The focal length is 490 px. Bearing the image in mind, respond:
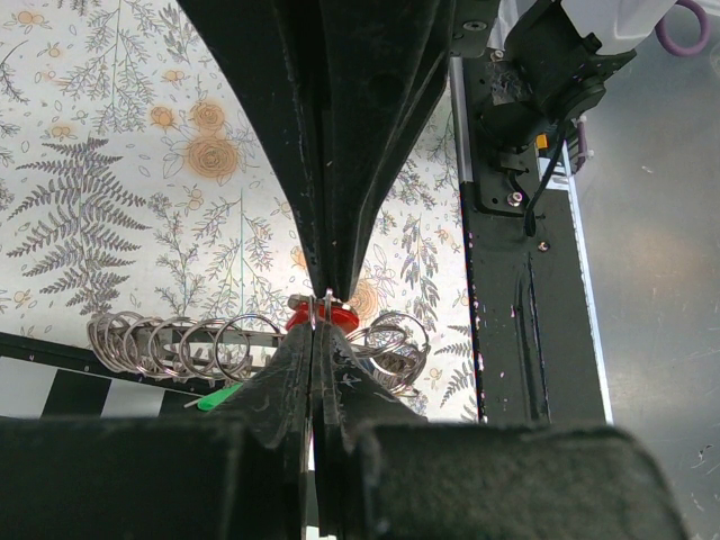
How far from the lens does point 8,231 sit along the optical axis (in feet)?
1.117

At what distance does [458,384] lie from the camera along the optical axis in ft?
1.351

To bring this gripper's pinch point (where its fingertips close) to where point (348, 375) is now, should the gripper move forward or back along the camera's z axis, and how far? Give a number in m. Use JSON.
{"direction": "back", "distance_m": 0.048}

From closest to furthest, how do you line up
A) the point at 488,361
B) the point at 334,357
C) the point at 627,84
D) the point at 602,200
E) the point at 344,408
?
the point at 344,408, the point at 334,357, the point at 488,361, the point at 602,200, the point at 627,84

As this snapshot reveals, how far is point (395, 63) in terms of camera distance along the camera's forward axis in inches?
3.58

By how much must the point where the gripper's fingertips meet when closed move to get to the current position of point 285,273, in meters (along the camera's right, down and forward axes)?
(-0.049, -0.017, 0.248)

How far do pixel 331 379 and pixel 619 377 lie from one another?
44.5 cm

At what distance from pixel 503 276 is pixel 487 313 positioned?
4.2 centimetres

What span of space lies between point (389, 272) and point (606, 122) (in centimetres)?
33.8

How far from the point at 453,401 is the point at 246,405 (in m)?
0.348

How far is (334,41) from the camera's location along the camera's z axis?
0.088 meters

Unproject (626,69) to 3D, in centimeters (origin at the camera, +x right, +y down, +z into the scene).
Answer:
(32.3, -24.4, 60.9)

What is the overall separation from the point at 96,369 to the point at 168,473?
331mm

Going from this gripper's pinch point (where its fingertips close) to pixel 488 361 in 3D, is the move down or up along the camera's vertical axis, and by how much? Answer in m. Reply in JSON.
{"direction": "down", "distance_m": 0.059}

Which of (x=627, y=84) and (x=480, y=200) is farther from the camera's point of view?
(x=627, y=84)

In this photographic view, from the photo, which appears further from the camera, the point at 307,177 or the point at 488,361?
the point at 488,361

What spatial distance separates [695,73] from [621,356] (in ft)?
1.376

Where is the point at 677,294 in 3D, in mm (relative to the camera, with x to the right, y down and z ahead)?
(325, 25, 516)

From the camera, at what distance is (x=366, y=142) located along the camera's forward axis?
0.108 m

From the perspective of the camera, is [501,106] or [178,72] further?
[501,106]

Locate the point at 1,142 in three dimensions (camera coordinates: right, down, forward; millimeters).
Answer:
(-282, -101, 359)

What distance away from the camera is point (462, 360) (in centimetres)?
42.0

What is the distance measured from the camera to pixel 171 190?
15.32 inches

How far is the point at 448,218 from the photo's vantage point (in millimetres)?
463

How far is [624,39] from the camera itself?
1.180 ft

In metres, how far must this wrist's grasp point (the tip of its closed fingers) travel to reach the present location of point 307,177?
0.052

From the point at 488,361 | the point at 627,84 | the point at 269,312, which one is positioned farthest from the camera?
the point at 627,84
